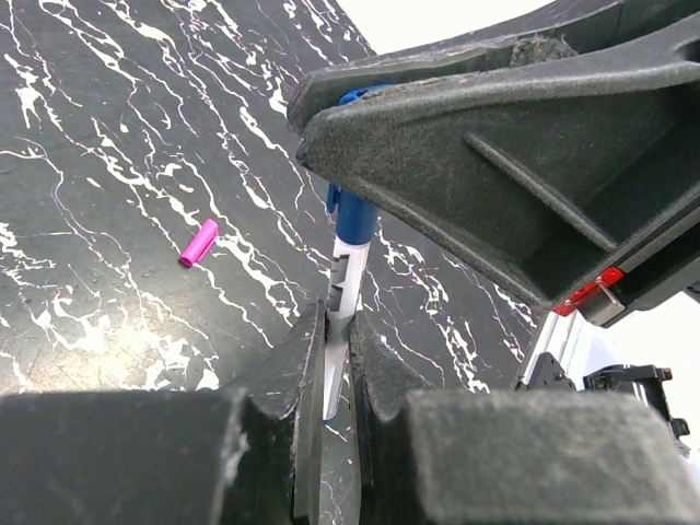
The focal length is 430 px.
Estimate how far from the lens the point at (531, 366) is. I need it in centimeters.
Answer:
53.6
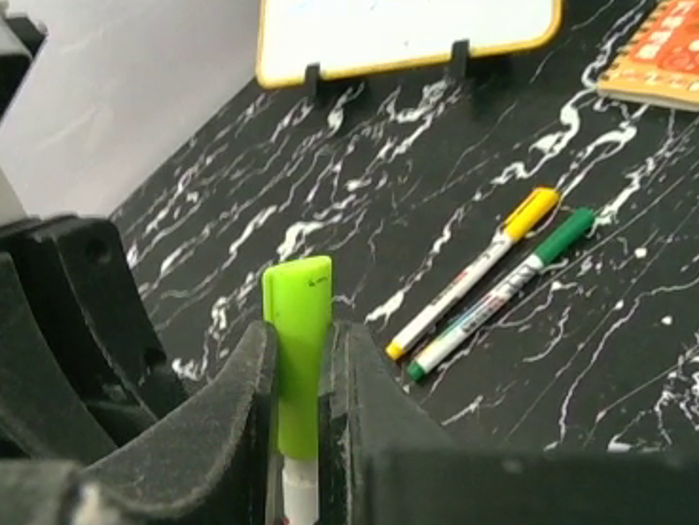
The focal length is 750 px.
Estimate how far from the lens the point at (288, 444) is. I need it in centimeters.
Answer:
15.1
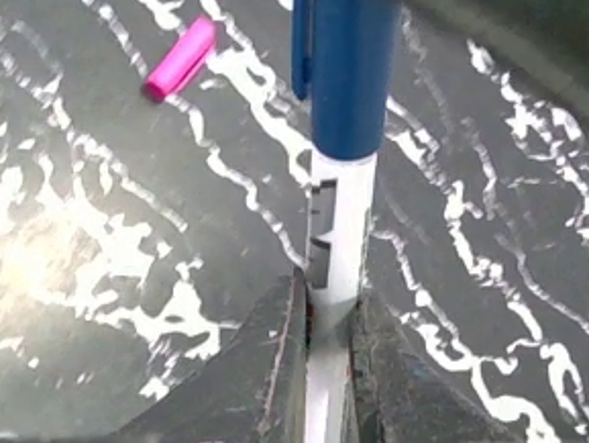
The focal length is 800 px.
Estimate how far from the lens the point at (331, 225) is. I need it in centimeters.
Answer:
12.9
